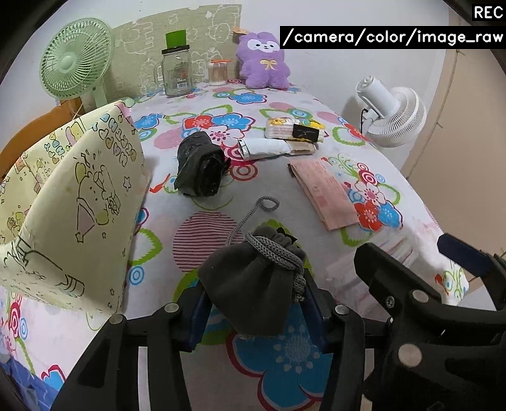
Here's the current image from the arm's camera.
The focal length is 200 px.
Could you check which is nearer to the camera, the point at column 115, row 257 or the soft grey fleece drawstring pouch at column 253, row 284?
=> soft grey fleece drawstring pouch at column 253, row 284
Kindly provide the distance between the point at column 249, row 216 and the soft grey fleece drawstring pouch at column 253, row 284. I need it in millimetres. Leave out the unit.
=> 84
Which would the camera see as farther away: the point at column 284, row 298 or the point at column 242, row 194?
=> point at column 242, row 194
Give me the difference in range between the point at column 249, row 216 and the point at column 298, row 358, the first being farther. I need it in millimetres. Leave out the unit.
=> 69
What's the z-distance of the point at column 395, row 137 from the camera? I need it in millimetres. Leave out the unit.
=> 495
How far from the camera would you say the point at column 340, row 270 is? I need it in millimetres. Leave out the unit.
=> 139
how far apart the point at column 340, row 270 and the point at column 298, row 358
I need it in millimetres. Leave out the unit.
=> 75
